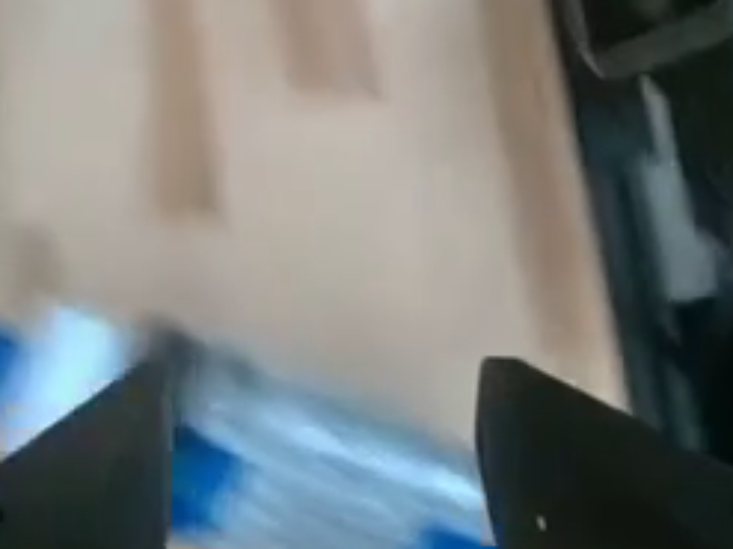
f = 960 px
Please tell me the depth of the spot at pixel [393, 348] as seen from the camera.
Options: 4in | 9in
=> 9in
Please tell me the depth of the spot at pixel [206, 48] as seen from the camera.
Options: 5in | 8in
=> 8in
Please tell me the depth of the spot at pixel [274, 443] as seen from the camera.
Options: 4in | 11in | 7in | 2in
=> 7in
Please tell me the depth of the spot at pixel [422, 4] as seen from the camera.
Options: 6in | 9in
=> 9in
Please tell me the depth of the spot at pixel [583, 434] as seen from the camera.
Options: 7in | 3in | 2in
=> 3in
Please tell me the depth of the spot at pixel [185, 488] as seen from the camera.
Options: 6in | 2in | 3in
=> 6in
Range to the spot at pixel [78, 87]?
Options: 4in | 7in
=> 7in
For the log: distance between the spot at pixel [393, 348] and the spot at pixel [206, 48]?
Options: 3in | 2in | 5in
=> 3in
